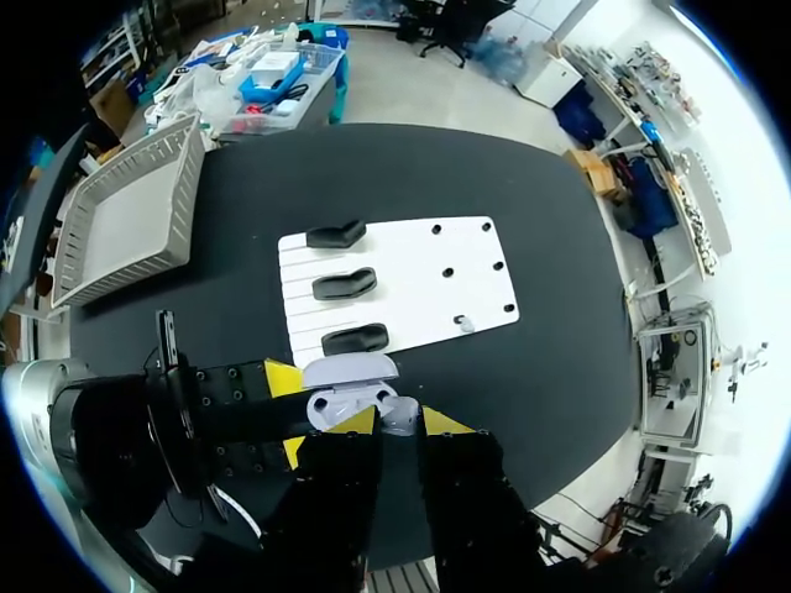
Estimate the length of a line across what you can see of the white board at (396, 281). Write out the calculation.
Physical span: about 16.0 cm
Edges: (386, 222), (408, 347)
Span in the image = sqrt((408 - 386)^2 + (347 - 222)^2) = 127 px
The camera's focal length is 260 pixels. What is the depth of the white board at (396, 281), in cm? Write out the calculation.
Distance = focal length * physical span / span in the image = 260 * 16.0 / 127 = 32.8 cm
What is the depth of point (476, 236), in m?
0.35
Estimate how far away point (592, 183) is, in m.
1.43
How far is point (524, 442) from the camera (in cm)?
33.0
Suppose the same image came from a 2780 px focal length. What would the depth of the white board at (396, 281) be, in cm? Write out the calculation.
Distance = focal length * physical span / span in the image = 2780 * 16.0 / 127 = 350.2 cm
